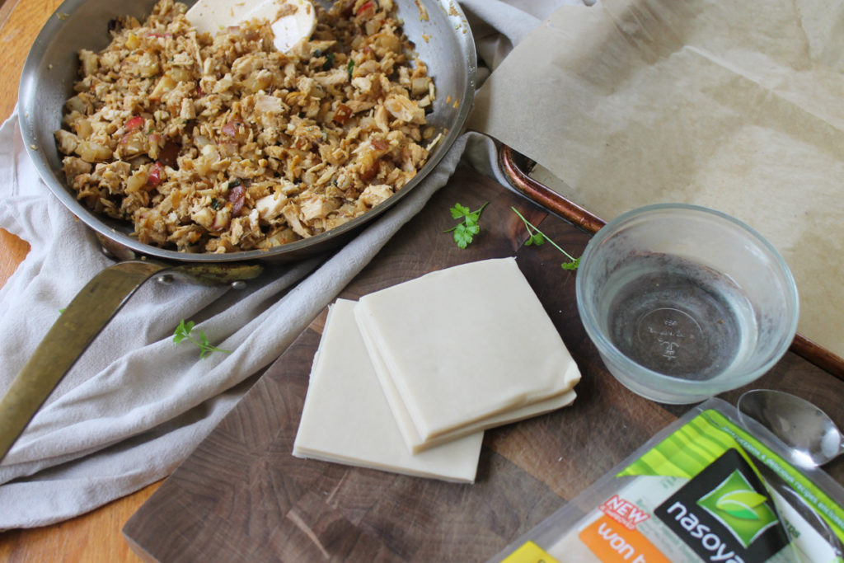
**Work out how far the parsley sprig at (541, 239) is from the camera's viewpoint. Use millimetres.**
389

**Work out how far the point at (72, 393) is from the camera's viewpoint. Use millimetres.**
376

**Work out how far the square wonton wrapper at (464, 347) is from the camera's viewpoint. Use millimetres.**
347

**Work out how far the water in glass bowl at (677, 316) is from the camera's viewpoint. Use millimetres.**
365

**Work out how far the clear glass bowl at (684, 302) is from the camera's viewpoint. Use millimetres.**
368

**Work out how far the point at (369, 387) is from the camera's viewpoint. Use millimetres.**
345

